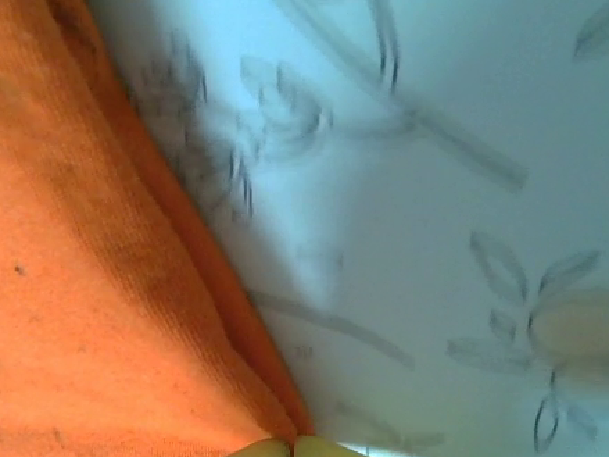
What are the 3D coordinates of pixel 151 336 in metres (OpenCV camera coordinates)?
(-0.025, 0.018, 0.087)

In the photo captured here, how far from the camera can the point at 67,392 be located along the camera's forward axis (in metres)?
0.109

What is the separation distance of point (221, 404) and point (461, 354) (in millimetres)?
40

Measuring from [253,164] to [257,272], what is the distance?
18 millimetres

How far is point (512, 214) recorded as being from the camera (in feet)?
0.214

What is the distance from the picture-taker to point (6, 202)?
0.084 m

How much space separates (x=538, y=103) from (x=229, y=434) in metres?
0.073

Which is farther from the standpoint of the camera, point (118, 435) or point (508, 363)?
point (118, 435)

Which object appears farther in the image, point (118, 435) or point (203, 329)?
point (118, 435)

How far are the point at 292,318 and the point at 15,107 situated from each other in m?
0.051

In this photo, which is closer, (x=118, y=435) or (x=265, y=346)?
(x=265, y=346)

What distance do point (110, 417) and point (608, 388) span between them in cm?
9.1

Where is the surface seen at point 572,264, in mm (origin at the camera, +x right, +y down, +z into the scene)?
(32, 4, 65)

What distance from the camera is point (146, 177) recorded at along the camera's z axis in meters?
0.078

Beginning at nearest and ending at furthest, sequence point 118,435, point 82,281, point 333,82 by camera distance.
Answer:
point 333,82, point 82,281, point 118,435

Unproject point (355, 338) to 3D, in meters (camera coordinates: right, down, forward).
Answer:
(0.008, 0.017, 0.083)

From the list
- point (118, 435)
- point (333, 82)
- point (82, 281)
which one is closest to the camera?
point (333, 82)

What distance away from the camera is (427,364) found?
0.081 meters

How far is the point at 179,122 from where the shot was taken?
0.250 feet

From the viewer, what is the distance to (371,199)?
0.071m

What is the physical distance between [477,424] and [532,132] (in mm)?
46

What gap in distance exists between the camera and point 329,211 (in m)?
0.074

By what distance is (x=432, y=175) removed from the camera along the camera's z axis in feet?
0.218
